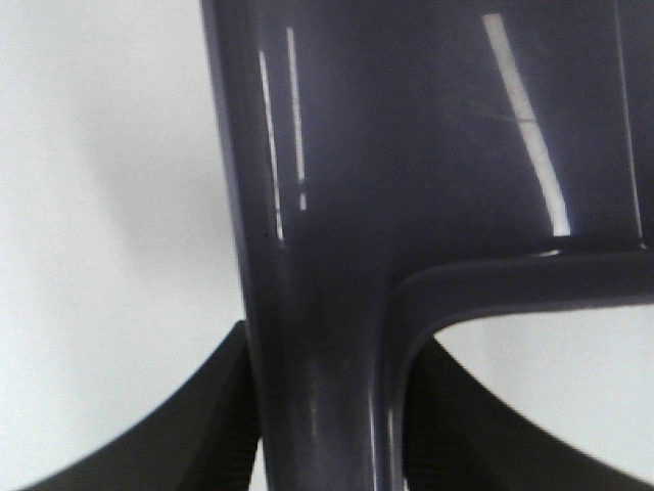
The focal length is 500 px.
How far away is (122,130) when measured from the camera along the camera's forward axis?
0.142 metres

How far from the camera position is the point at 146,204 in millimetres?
151

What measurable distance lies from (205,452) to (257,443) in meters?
0.046

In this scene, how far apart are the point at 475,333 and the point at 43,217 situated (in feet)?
0.449

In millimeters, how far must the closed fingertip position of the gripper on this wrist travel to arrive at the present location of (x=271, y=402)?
17

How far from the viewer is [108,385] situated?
0.594ft

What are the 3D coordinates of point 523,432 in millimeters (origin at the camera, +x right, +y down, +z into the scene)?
(29, 30, 73)

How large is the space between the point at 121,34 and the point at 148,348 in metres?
0.100

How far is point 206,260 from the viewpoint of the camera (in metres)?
0.157

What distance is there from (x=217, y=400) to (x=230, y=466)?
0.041 feet

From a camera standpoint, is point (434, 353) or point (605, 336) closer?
point (434, 353)

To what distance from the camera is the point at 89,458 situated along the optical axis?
0.067m

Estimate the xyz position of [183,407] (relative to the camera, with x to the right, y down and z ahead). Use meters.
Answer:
(-0.022, 0.029, 0.080)

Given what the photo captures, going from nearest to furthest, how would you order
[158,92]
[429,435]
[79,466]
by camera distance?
[79,466], [429,435], [158,92]

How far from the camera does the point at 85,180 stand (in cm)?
14.9

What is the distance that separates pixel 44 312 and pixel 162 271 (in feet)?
0.152

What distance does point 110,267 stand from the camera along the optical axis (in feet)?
0.529

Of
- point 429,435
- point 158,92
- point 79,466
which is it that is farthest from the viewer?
point 158,92

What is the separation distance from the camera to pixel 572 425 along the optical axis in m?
0.167

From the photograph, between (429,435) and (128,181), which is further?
(128,181)

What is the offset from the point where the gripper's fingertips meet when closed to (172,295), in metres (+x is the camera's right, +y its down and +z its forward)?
(-0.049, -0.009, 0.042)

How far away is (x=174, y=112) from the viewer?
0.139 metres

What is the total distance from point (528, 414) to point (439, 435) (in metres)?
0.103

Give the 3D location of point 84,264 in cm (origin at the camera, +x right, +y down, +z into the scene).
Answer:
(-7.7, 1.3, 16.2)

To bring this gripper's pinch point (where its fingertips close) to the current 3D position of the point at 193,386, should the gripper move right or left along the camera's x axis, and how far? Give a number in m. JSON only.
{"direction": "left", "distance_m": 0.022}

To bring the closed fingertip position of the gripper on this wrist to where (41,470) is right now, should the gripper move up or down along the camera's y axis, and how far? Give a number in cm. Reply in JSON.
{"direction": "down", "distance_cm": 6.6}
